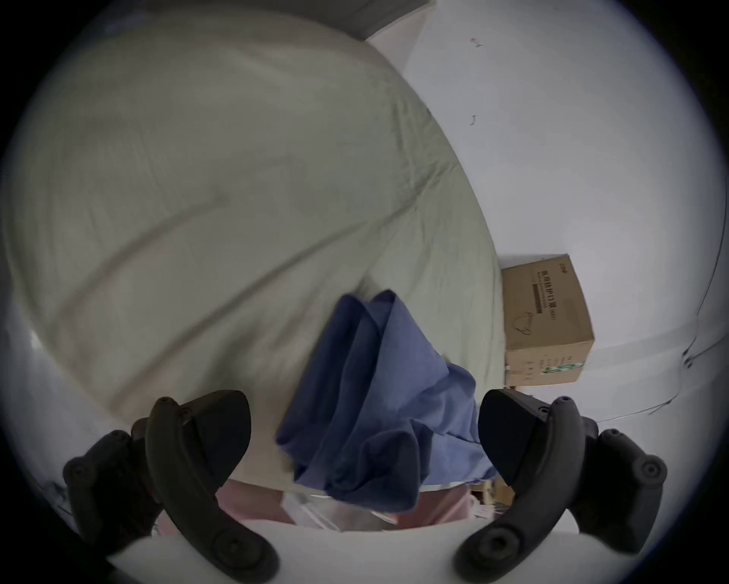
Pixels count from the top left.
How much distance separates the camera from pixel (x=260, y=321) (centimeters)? It's 10.4 centimeters away.
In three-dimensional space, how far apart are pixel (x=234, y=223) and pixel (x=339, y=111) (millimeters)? approx 211 millimeters
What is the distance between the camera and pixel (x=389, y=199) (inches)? Looks like 9.3 inches.
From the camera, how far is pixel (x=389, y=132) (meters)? 0.291 meters or so.
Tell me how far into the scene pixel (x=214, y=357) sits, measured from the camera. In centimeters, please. Somewhere near 8.2 centimeters.
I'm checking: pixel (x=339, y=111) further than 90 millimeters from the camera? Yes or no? yes
